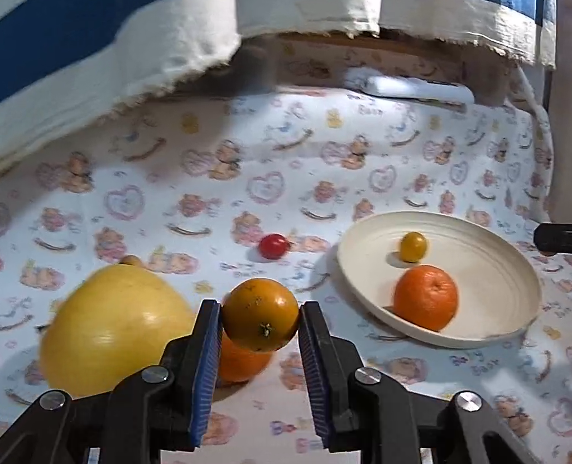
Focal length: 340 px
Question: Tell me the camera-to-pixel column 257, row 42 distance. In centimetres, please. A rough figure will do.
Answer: 28

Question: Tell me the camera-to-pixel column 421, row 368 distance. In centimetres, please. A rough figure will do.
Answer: 21

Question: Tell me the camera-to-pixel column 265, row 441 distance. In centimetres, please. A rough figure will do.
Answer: 16

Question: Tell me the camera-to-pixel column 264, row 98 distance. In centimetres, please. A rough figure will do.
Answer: 29

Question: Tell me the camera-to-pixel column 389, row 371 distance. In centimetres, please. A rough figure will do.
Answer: 21

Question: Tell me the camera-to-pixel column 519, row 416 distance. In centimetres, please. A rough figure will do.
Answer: 16

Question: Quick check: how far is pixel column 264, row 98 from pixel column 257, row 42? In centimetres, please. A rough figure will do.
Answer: 5

